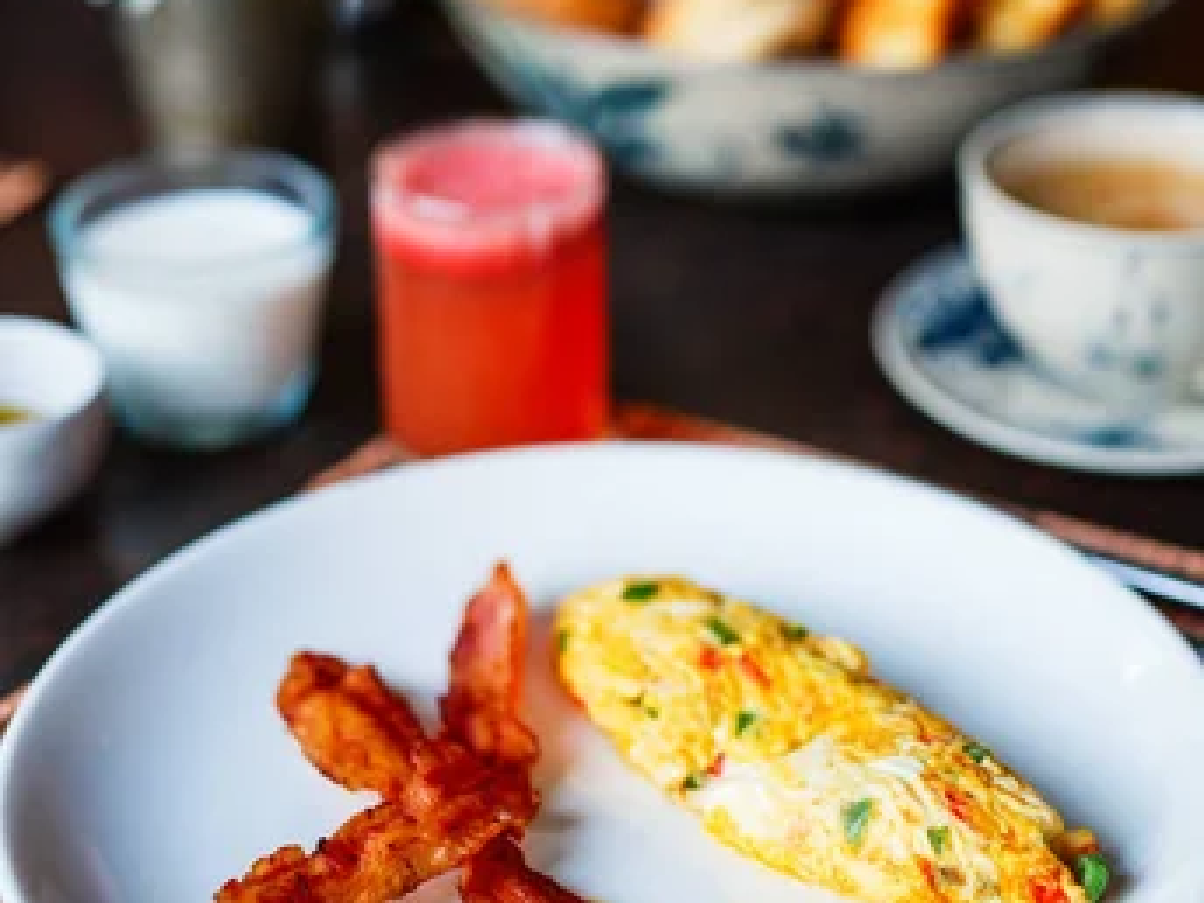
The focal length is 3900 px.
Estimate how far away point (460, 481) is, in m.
0.939
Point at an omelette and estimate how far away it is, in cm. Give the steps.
Position in the image: (817, 754)
Endpoints: (558, 614), (1097, 901)
Apparent span = sqrt((1097 - 558)^2 + (901 - 614)^2) = 611 px
Real span: about 13.2 cm
Depth = focal length * real span / apparent span = 3900 * 13.2 / 611 = 84.3 cm
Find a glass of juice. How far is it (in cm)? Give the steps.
Position in the image: (491, 285)
Endpoints: (488, 120), (495, 446)
Apparent span = sqrt((495 - 488)^2 + (446 - 120)^2) = 326 px
Real span: about 8.3 cm
Depth = focal length * real span / apparent span = 3900 * 8.3 / 326 = 99.3 cm
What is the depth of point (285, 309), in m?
0.995
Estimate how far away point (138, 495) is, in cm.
98.3
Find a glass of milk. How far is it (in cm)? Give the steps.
Position in the image: (201, 288)
Endpoints: (176, 159), (225, 446)
Apparent span = sqrt((225 - 176)^2 + (446 - 159)^2) = 291 px
Real span: about 7.5 cm
Depth = focal length * real span / apparent span = 3900 * 7.5 / 291 = 100.5 cm
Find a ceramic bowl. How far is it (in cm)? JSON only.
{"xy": [782, 99], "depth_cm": 108.7}
